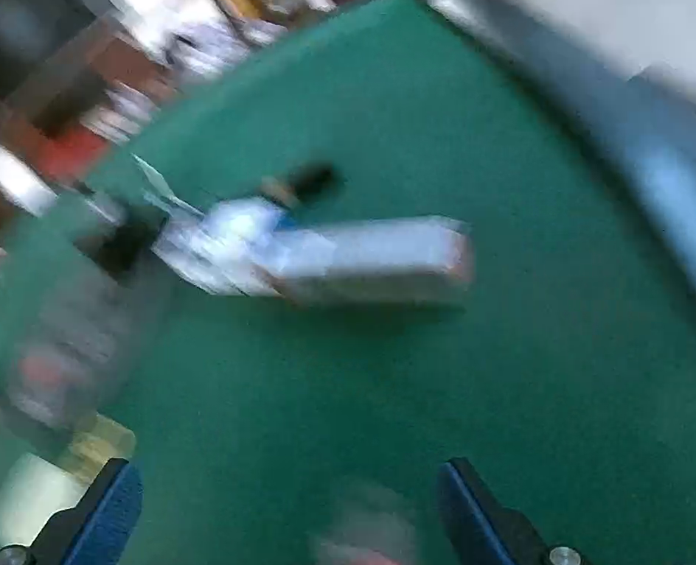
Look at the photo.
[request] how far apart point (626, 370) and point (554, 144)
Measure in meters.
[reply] approx 0.145 m
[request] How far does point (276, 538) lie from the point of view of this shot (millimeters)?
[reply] About 168 mm from the camera.
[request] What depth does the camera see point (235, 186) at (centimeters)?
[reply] Its depth is about 36.2 cm.
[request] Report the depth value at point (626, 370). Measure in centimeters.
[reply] That's 15.4 cm.
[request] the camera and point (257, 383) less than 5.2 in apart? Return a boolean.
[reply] False
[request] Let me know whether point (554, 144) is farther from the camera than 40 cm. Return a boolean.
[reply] False
